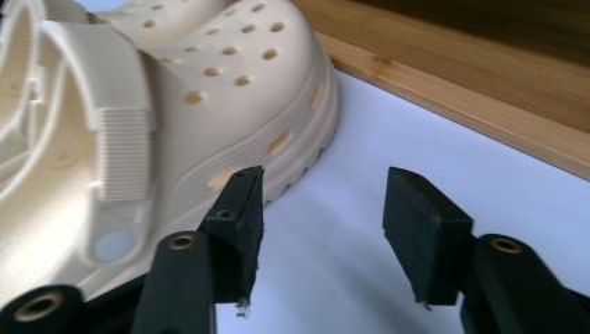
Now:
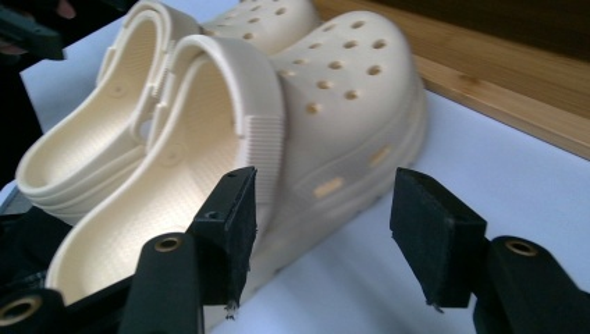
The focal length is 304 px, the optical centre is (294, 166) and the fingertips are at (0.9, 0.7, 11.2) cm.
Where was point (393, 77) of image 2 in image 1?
[289, 60]
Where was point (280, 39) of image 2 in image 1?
[183, 26]
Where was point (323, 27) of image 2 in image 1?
[226, 11]
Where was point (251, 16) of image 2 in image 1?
[156, 2]
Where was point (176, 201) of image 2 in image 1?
[73, 204]
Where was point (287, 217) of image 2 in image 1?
[179, 213]
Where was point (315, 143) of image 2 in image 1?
[198, 133]
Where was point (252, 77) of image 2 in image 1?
[108, 66]
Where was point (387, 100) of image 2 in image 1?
[281, 85]
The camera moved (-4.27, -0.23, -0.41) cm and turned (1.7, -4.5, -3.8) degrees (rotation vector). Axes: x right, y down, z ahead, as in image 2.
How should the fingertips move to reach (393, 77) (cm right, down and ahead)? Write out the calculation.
Match in image 1: (289, 60)
Lens distortion: small
Without the rotation = (289, 60) rotated by (-1.7, 4.5, 3.8) degrees = (320, 70)
Shift in x = 320 - 393 = -73 px
Pixels from centre = 320 - 294 = 26 px
Depth = (focal length * move right - pixels from centre * move ahead) / shift = (304 * (-4.27) - 26 * (-0.41)) / (-73) = (-1298.08 - (-10.66)) / (-73) = -1287.42 / (-73) = 17.6 cm
Right of the camera = (x - centre x) * depth / focal length = (393 - 294) * 17.6 / 304 = 5.7 cm
Down from the camera = (y - centre y) * depth / focal length = (77 - 166) * 17.6 / 304 = -5.2 cm
Offset = (right, down, depth) - fingertips = (5.7, -5.2, 17.6) - (0.9, 0.7, 11.2) = (4.8, -5.9, 6.4) cm
Would the fingertips close on that exact spot? no
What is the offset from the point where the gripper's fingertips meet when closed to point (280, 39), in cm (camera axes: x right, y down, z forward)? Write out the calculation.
Match in image 1: (183, 26)
Lens distortion: small
Without the rotation = (183, 26) rotated by (-1.7, 4.5, 3.8) degrees = (219, 34)
Shift in x = 219 - 280 = -61 px
Pixels from centre = 219 - 294 = -75 px
Depth = (focal length * move right - pixels from centre * move ahead) / shift = (304 * (-4.27) - (-75) * (-0.41)) / (-61) = (-1298.08 - 30.75) / (-61) = -1328.83 / (-61) = 21.8 cm
Right of the camera = (x - centre x) * depth / focal length = (280 - 294) * 21.8 / 304 = -1.0 cm
Down from the camera = (y - centre y) * depth / focal length = (39 - 166) * 21.8 / 304 = -9.1 cm
Offset = (right, down, depth) - fingertips = (-1.0, -9.1, 21.8) - (0.9, 0.7, 11.2) = (-1.9, -9.8, 10.6) cm
Would the fingertips close on that exact spot? no
